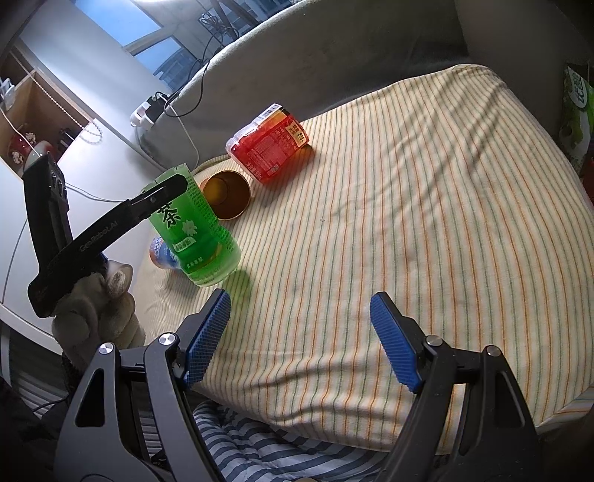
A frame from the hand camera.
Find the depth of the green cut bottle cup at x=193, y=230.
Answer:
19.1 centimetres
Distance of the spot at pixel x=419, y=120 from the lens?
Answer:
22.0 centimetres
I want the one farther from the camera, the spot at pixel x=423, y=237 or the spot at pixel x=350, y=399.
Answer:
the spot at pixel x=423, y=237
